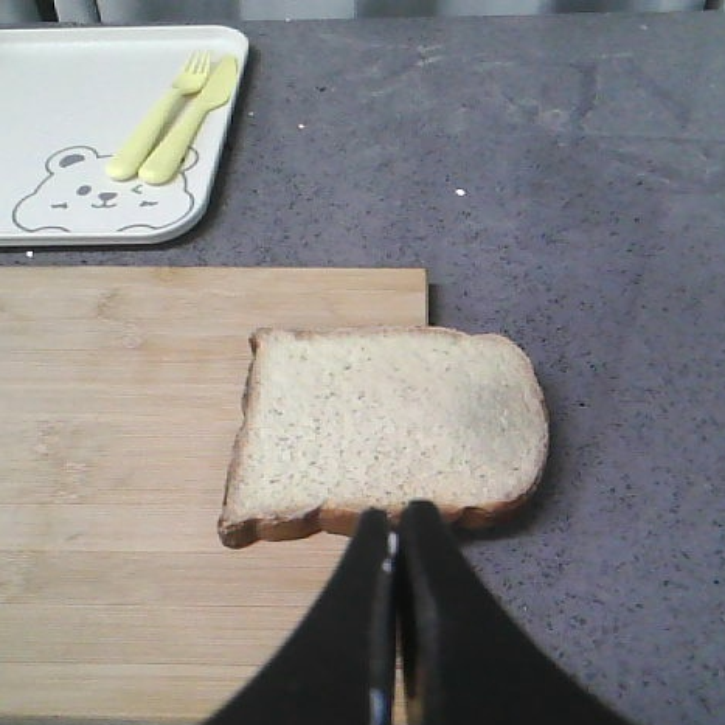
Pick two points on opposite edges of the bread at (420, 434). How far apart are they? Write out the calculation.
True span ≈ 13.7 cm
Endpoints: (236, 438), (548, 432)
Span in pixels = √((548 − 236)² + (438 − 432)²) = 312 px
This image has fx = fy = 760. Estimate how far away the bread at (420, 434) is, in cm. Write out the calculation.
Distance from the camera = focal length × true span ÷ span in pixels = 760 × 13.7 ÷ 312 = 33.4 cm
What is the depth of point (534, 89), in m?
0.58
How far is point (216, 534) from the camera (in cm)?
32.4
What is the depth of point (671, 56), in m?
0.60
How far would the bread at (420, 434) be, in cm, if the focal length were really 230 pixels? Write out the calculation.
Distance from the camera = focal length × true span ÷ span in pixels = 230 × 13.7 ÷ 312 = 10.1 cm
